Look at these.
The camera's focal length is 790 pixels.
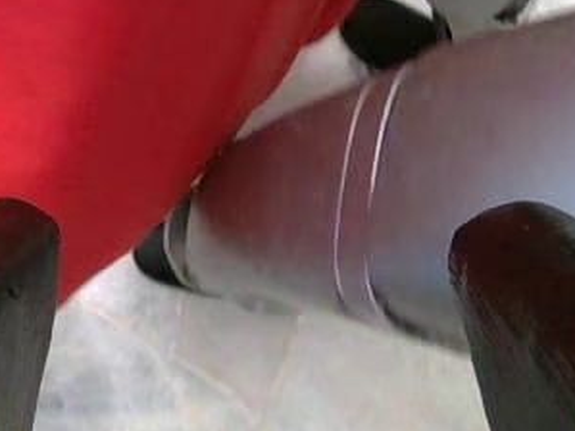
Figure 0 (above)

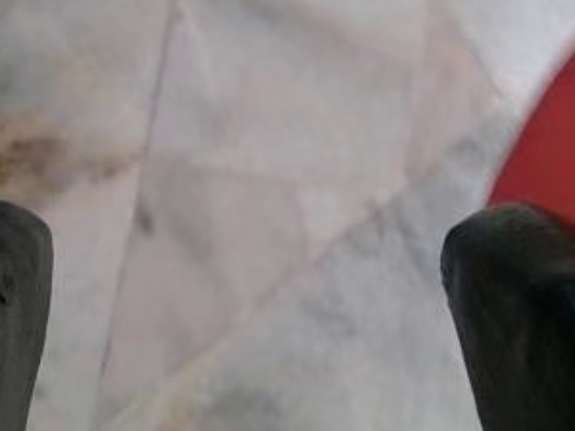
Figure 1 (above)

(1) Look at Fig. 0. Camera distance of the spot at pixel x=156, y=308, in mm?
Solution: about 703 mm
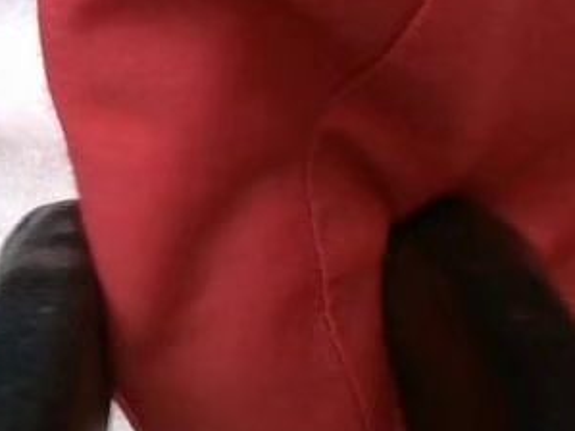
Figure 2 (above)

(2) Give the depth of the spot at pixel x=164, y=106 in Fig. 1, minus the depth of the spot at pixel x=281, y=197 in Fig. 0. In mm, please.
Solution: 529 mm
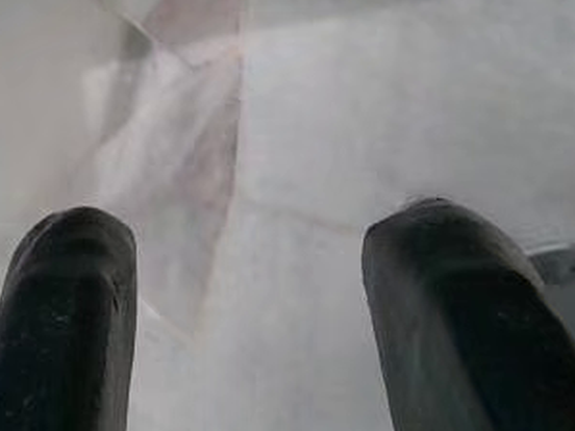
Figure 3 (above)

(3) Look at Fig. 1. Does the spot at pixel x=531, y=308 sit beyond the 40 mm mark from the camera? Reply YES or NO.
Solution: YES
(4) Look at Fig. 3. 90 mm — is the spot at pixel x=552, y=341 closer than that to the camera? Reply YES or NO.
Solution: YES
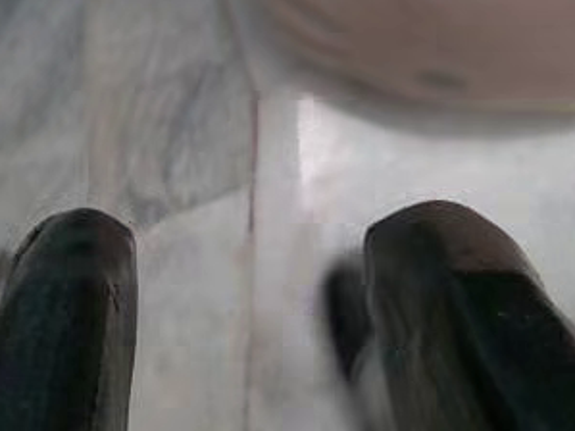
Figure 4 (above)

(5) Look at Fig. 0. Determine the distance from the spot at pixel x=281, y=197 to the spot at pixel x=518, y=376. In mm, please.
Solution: about 166 mm
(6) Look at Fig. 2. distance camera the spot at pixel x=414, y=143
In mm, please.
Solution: about 81 mm
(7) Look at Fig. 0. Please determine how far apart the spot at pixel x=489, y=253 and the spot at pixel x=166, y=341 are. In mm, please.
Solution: about 627 mm
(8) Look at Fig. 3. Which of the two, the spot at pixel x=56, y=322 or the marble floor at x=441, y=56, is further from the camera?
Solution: the marble floor at x=441, y=56
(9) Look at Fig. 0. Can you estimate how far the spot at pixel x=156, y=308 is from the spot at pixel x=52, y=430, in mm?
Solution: about 142 mm
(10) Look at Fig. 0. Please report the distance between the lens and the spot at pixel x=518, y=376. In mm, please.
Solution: about 88 mm
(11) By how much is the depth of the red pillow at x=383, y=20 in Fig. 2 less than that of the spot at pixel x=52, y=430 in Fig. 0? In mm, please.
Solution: 617 mm
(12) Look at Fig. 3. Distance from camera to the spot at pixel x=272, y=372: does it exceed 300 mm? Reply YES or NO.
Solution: YES
